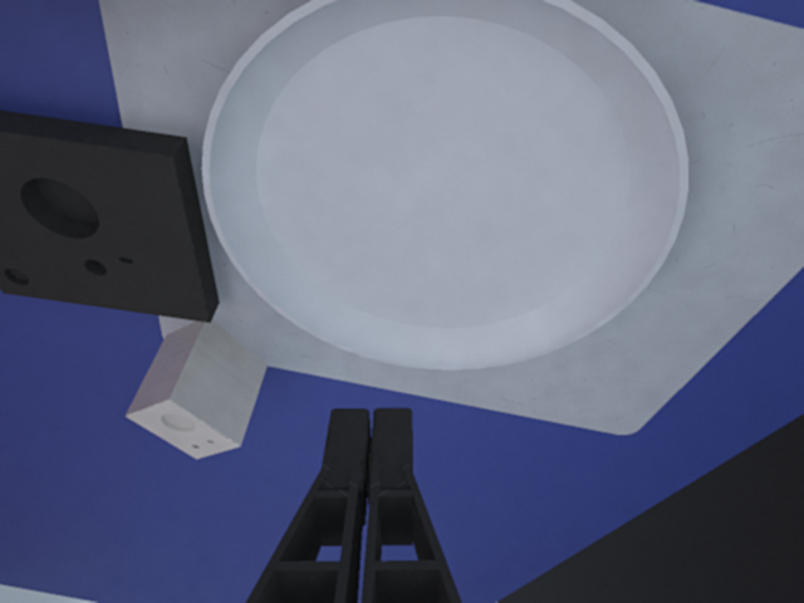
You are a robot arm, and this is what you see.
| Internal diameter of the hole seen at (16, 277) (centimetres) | 1.4 centimeters |
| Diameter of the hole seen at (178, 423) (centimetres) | 2.2 centimeters |
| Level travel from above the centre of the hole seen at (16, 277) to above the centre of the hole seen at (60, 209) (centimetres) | 7.7 centimeters |
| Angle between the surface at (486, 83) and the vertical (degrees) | 90 degrees |
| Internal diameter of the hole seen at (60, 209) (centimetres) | 4.0 centimeters |
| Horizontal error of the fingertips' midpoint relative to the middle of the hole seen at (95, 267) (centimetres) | 21.6 centimeters |
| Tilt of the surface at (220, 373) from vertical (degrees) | 0 degrees |
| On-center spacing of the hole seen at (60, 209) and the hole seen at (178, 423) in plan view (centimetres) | 13.5 centimeters |
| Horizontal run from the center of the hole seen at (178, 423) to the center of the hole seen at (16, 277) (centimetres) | 12.3 centimeters |
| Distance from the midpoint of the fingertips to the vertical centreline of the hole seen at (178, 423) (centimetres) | 23.8 centimeters |
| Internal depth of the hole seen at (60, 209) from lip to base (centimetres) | 1.5 centimeters |
